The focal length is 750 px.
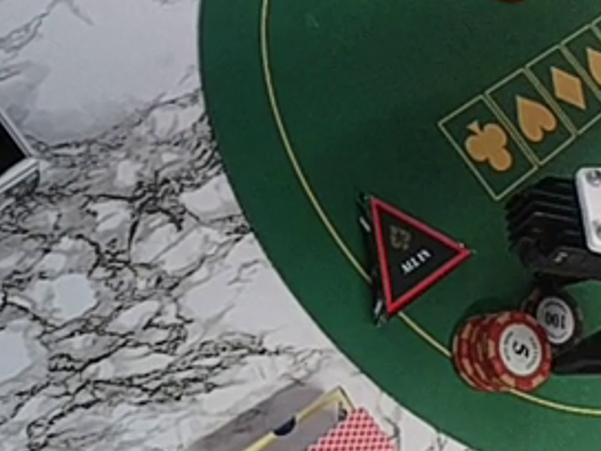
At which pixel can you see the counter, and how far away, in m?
[91, 153], 0.357 m

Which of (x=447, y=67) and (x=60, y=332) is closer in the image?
(x=60, y=332)

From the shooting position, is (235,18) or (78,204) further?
(235,18)

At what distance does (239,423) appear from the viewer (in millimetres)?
331

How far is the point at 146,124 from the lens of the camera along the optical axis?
0.371 meters

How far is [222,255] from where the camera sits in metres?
0.358

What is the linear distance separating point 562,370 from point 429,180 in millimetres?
125

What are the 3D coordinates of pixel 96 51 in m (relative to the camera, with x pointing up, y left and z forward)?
(0.093, 0.107, 0.379)

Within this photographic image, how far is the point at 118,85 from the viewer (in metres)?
0.375

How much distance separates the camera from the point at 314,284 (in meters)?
0.366

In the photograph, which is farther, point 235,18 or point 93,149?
point 235,18

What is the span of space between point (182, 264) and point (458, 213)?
0.157 metres

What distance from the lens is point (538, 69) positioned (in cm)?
47.0

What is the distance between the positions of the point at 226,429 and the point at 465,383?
0.126 metres

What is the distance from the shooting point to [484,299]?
39.3 centimetres

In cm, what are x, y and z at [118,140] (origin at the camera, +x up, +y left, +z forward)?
(4.3, 9.1, 36.4)

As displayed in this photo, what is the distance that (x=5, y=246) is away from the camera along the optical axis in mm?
327

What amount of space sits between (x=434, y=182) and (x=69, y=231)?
7.78 inches
